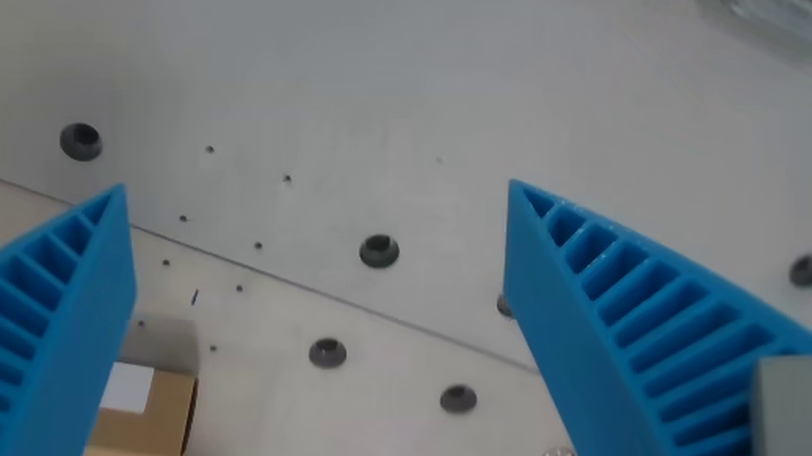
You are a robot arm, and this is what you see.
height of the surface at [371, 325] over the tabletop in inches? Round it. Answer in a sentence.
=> It's 0 inches up.
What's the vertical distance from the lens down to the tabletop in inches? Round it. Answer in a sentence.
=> It's 15 inches up.
